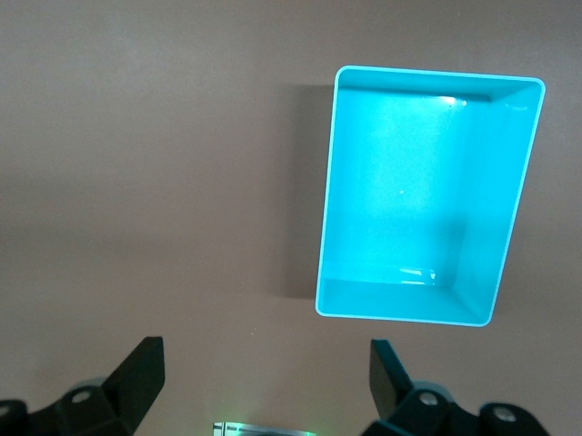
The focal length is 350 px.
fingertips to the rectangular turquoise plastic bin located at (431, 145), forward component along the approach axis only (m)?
0.365 metres.
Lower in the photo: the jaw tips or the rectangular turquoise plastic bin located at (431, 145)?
The jaw tips.
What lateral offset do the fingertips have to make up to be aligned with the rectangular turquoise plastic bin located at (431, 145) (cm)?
21.7 centimetres right.
